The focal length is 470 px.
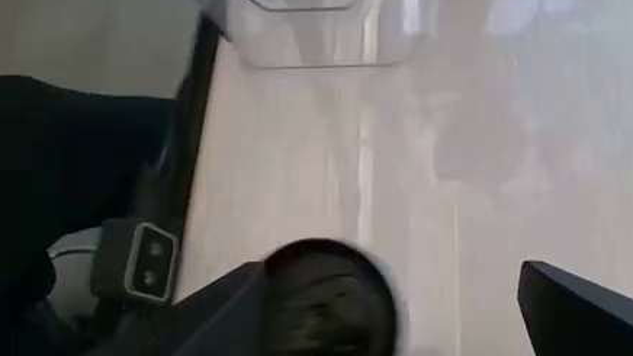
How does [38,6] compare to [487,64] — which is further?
[38,6]

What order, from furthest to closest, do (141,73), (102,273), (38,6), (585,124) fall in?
(38,6) → (141,73) → (585,124) → (102,273)

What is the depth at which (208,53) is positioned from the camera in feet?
1.290

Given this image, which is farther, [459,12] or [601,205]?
[459,12]

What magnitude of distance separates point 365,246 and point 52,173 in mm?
369

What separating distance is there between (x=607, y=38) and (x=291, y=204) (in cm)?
26.3

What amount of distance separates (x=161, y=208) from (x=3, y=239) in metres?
0.264

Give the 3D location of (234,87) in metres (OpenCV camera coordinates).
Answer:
(-0.063, -0.070, 0.378)

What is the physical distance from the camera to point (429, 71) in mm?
351

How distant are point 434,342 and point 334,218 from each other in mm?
103

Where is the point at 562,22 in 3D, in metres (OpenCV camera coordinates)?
(0.187, -0.118, 0.347)

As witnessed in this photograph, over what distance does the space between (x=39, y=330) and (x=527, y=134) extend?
0.527m

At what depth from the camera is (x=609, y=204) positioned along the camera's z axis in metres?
0.291

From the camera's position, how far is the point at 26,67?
1518mm

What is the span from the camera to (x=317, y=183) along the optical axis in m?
0.334

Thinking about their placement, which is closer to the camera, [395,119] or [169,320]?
[169,320]

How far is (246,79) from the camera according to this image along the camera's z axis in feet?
1.244

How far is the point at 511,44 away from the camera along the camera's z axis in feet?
1.140

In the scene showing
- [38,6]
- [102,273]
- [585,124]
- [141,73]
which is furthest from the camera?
[38,6]

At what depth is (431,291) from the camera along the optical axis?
29.2 centimetres

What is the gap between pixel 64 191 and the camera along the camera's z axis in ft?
1.693

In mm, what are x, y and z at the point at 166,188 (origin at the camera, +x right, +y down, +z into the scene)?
(-102, 7, 331)

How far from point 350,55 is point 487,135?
4.61 inches
